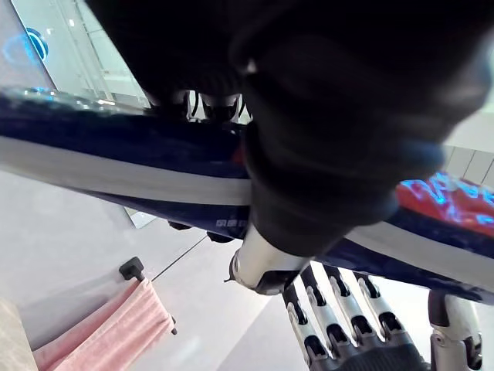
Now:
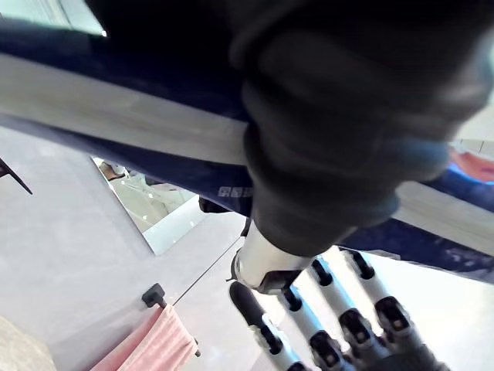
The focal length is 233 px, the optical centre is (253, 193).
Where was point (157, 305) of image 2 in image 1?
[134, 278]
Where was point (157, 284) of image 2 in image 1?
[135, 258]
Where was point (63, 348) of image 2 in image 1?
[34, 311]
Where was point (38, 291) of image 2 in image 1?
[11, 250]
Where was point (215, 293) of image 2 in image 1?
[197, 274]
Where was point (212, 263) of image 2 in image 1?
[195, 243]
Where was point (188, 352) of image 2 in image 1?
[164, 328]
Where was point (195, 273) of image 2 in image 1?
[177, 251]
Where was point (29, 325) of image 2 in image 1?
[0, 282]
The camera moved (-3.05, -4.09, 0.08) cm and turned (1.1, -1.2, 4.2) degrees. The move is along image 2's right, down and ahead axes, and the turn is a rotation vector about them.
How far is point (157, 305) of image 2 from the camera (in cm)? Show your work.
In image 1: (134, 278)
Lens distortion: small
Corrected for the turn = (134, 278) rotated by (-1.1, 1.2, -4.2) degrees = (146, 291)
Disparity in y = 291 - 305 = -14 px
Pixels from centre = 291 - 193 = 98 px
Depth = (focal length * move down - pixels from centre * move ahead) / disparity = (233 * (-4.09) - 98 * 0.08) / (-14) = (-952.97 - 7.84) / (-14) = -960.81 / (-14) = 68.6 cm
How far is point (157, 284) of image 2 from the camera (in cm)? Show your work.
In image 1: (135, 258)
Lens distortion: small
Corrected for the turn = (135, 258) rotated by (-1.1, 1.2, -4.2) degrees = (146, 270)
Disparity in y = 270 - 284 = -14 px
Pixels from centre = 270 - 193 = 77 px
Depth = (focal length * move down - pixels from centre * move ahead) / disparity = (233 * (-4.09) - 77 * 0.08) / (-14) = (-952.97 - 6.16) / (-14) = -959.13 / (-14) = 68.5 cm
